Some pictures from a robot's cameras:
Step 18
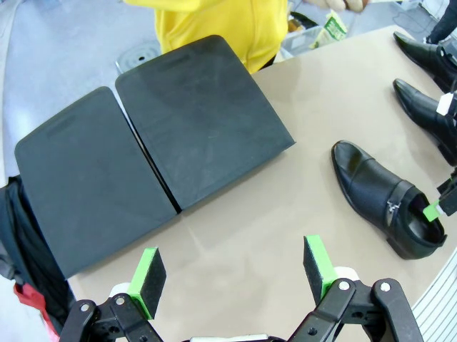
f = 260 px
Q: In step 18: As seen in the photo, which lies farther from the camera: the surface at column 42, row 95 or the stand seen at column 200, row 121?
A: The surface at column 42, row 95, by depth.
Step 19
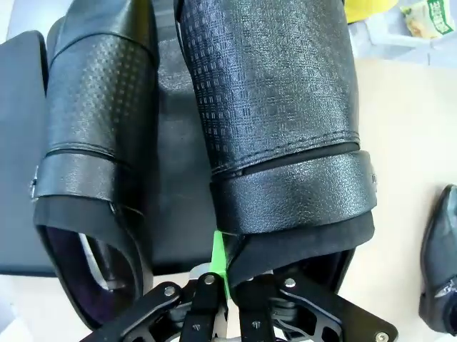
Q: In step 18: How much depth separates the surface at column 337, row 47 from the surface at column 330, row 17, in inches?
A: Estimated 36.1 inches.
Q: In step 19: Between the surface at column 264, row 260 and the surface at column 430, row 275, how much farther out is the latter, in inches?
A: My estimate is 8.4 inches.
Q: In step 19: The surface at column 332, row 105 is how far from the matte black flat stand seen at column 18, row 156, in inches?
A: approx 10.3 inches
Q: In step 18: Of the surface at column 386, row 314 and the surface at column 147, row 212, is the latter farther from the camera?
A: Yes.
